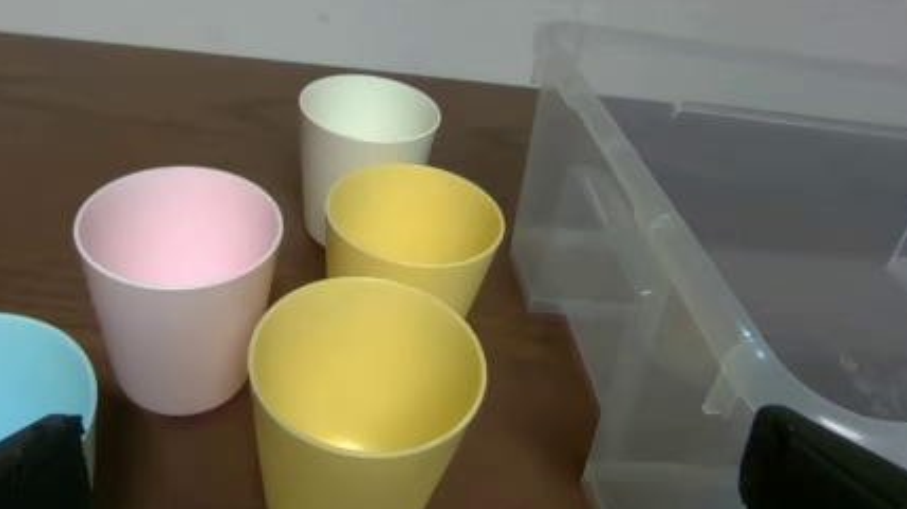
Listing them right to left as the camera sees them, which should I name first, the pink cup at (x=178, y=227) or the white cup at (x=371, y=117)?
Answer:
the white cup
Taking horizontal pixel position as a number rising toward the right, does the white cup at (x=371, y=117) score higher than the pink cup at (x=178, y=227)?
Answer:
yes
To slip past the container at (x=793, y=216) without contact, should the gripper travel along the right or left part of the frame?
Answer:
left
